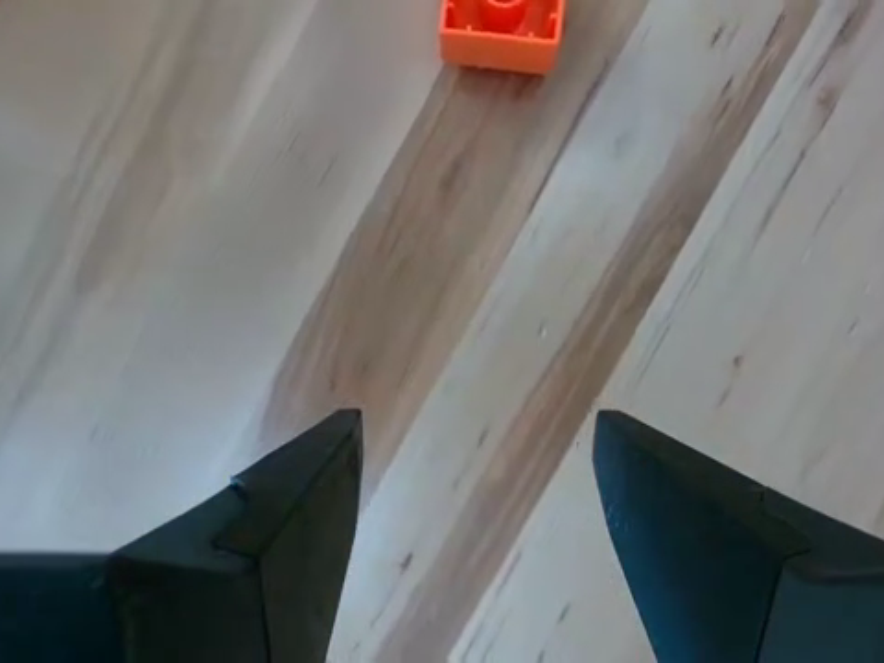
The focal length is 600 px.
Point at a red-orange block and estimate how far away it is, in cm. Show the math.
Pixel: (500, 34)
Edges: (441, 36), (560, 36)
Span in pixels = 560 - 441 = 119 px
Actual span ≈ 3.1 cm
Depth = focal length * actual span / span in pixels = 600 * 3.1 / 119 = 15.6 cm
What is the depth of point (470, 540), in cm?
18.0
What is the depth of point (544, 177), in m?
0.178
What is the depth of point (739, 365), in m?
0.175
